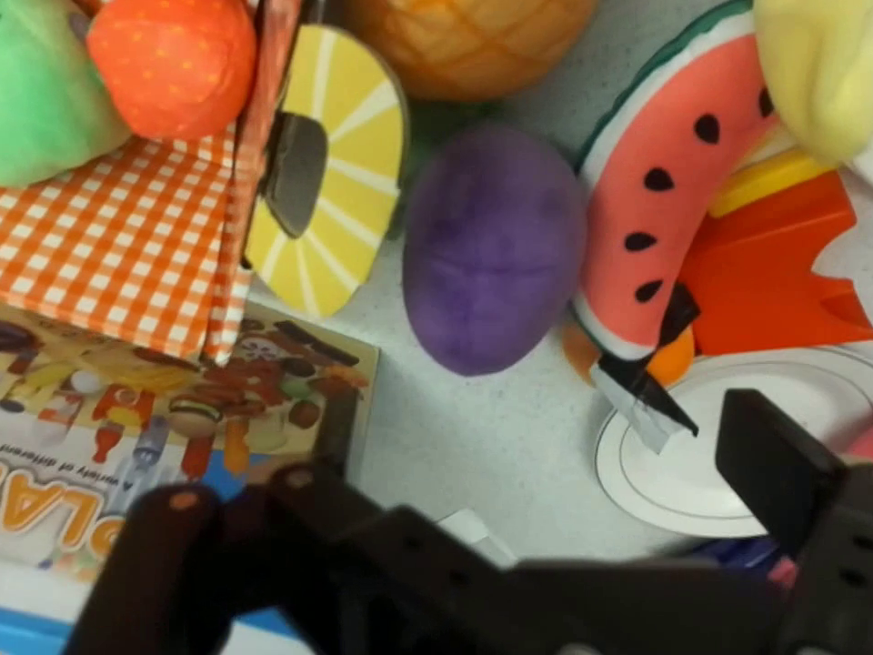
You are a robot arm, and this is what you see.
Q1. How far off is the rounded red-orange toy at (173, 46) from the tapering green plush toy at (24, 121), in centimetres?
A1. 5.6 centimeters.

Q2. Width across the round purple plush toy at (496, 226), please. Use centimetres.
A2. 5.8 centimeters.

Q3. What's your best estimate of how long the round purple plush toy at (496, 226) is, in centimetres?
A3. 8.1 centimeters.

